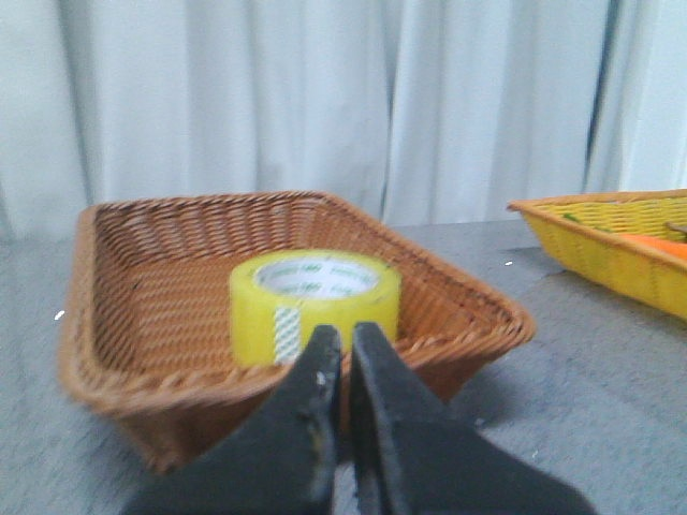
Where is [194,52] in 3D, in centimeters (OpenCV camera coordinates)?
(-15.7, -19.3, 56.0)

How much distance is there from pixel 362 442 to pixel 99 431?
238 millimetres

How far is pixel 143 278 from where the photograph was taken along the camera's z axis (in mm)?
456

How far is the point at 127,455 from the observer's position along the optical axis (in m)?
0.264

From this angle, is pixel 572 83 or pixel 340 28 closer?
pixel 340 28

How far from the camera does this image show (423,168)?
703 mm

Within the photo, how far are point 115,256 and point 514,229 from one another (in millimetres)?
518

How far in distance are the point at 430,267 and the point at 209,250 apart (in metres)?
0.236

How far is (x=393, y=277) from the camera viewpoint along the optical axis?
13.64 inches

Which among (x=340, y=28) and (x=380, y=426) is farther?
(x=340, y=28)

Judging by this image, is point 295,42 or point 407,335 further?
point 295,42

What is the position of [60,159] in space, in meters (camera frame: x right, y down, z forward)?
(-0.290, -0.078, 0.545)

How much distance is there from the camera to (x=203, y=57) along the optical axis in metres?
0.568

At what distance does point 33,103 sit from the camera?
1.696 feet

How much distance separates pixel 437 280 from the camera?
14.52 inches

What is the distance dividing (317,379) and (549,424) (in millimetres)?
270

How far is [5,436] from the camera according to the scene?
273 mm
